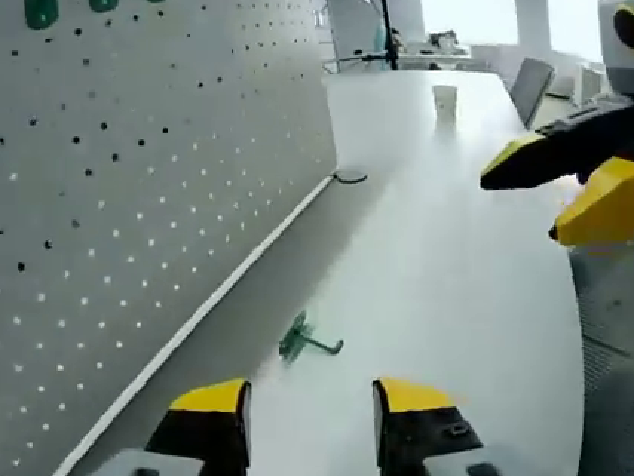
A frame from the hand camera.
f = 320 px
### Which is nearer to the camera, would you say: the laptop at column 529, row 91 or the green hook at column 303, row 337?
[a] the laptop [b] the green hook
b

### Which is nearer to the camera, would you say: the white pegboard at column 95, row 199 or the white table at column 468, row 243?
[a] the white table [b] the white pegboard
b

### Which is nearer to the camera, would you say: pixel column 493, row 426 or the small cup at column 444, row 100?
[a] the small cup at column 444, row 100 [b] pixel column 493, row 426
b

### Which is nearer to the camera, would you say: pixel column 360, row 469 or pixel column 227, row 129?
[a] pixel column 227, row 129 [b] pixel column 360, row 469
b

